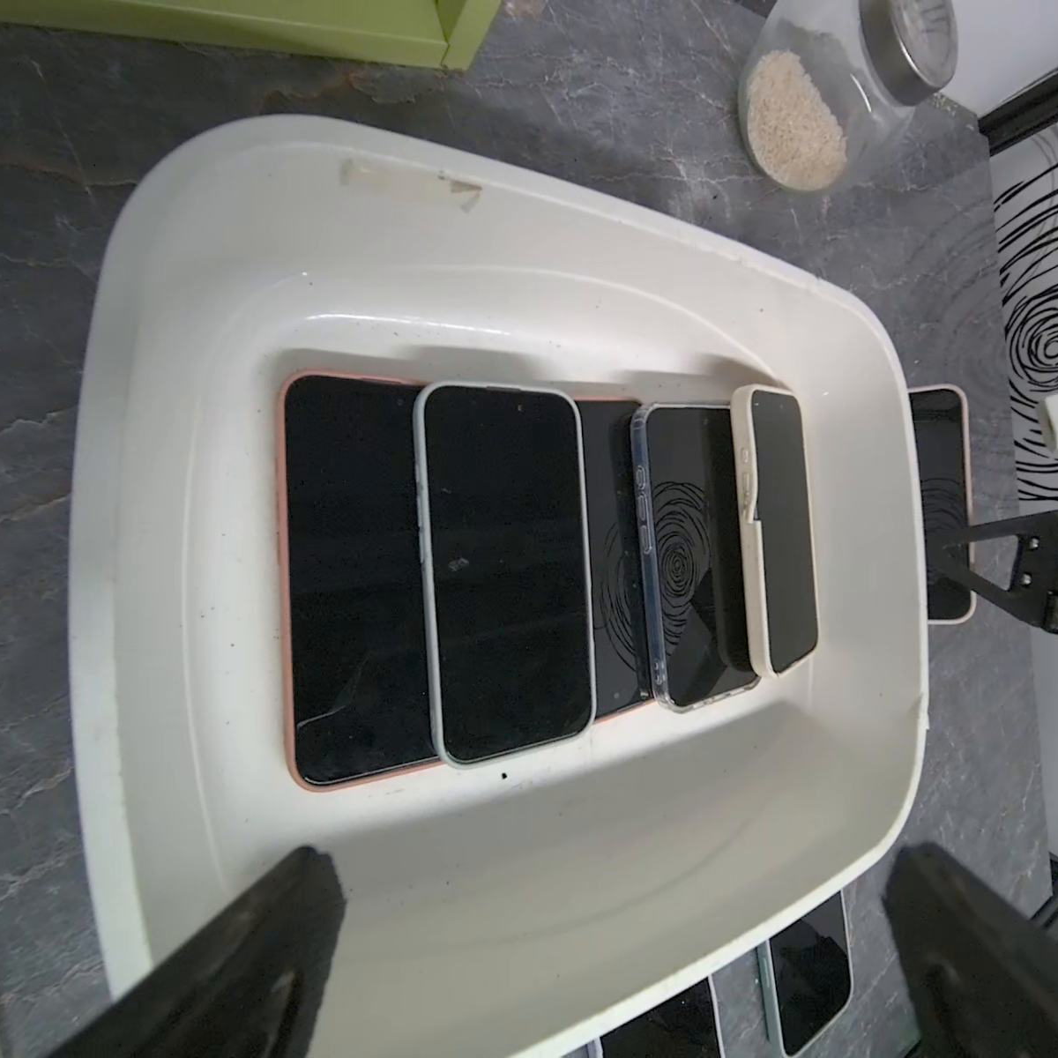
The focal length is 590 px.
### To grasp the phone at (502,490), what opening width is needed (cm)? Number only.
7.3

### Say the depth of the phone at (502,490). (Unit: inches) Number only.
9.8

